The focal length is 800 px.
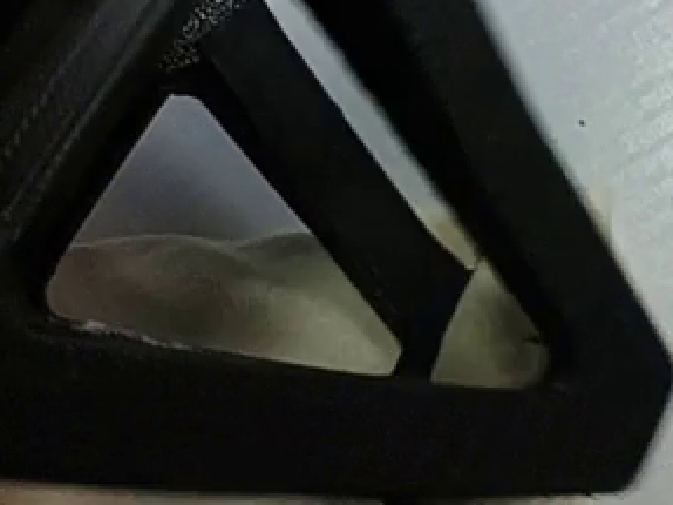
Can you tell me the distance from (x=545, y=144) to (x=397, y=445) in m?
0.027

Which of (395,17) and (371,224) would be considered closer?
(395,17)

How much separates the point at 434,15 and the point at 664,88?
0.206 feet

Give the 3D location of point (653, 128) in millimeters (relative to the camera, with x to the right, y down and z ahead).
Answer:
(45, -17, 106)

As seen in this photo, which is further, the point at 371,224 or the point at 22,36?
the point at 371,224

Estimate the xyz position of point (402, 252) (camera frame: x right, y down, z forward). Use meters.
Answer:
(0.008, 0.000, 0.102)

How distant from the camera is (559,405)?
6.6cm

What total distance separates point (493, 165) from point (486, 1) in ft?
0.213

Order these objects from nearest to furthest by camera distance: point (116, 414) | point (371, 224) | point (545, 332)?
point (116, 414) → point (545, 332) → point (371, 224)

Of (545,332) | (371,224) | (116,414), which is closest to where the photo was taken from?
(116,414)

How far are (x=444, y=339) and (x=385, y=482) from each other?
4.9cm

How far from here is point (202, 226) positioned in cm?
13.4

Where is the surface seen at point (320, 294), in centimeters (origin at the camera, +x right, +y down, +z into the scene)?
(-0.2, 0.6, 11.0)

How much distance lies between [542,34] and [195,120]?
6.0 cm

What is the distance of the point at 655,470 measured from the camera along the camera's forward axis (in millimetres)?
104

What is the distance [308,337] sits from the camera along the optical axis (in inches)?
4.29

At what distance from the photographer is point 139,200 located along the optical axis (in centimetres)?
14.0

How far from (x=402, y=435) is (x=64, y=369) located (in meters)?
0.026

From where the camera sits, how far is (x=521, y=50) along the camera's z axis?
0.376ft

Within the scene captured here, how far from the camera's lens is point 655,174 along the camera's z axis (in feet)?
0.347

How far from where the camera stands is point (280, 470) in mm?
53

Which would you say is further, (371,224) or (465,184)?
(371,224)

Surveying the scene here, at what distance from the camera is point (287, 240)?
11.8 cm
